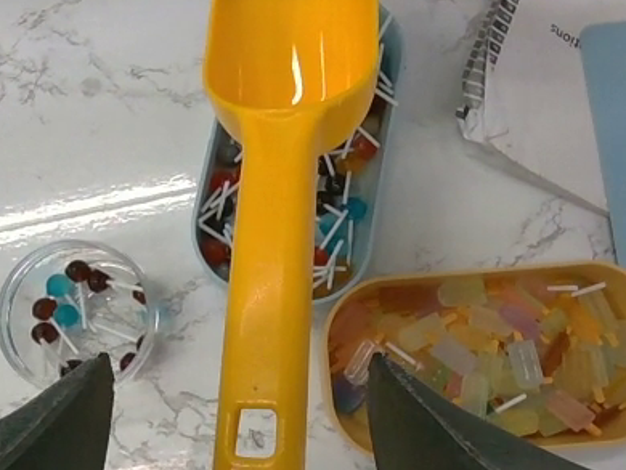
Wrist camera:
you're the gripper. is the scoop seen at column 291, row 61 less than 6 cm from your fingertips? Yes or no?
No.
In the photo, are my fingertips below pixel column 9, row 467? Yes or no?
No.
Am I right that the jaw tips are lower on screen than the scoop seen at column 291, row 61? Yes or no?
Yes.
